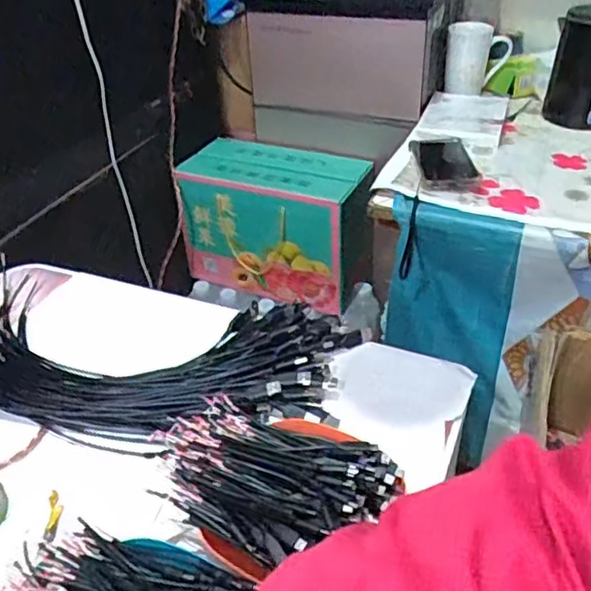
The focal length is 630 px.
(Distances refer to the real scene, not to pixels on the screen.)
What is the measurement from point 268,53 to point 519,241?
54.8 centimetres

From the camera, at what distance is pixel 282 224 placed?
1.050 metres

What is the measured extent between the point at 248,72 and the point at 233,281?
38.1cm

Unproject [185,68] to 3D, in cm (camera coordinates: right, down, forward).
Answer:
(-19.3, -39.9, 108.3)

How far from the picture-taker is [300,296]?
1.150m

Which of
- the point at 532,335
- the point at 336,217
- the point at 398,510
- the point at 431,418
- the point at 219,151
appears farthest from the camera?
the point at 219,151

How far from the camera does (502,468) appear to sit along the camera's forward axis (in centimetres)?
32.2

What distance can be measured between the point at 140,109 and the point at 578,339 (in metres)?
0.744

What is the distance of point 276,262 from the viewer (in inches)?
43.02

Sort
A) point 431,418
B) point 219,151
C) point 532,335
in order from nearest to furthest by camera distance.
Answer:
point 431,418 → point 532,335 → point 219,151

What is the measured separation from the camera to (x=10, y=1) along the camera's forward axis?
30.62 inches

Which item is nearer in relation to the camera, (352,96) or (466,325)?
(466,325)

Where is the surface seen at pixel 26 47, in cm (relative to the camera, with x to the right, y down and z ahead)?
(-36.2, -33.3, 82.3)

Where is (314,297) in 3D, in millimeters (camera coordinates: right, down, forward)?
(33, 4, 1127)

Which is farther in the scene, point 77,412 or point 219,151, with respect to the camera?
point 219,151

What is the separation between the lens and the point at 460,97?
1072 mm

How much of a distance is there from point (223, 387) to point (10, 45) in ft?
1.896

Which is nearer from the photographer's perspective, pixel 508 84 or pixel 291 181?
pixel 291 181

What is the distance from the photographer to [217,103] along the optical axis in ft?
3.775

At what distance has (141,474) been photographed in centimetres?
52.2

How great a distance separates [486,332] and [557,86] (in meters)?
0.468

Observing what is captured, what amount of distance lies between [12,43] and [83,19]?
0.112m

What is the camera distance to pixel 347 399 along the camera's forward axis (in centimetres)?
57.6
